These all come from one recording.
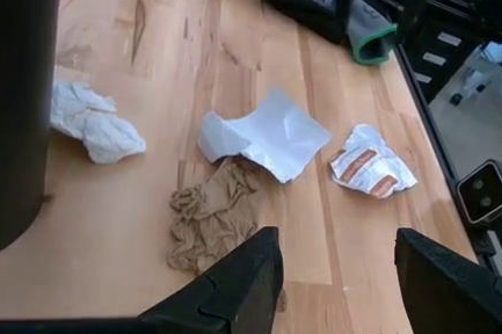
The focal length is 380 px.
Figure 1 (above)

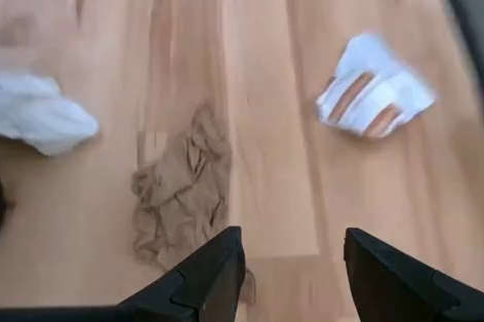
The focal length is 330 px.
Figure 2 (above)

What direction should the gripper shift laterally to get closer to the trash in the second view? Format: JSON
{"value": "left"}
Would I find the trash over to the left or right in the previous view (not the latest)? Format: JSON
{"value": "right"}
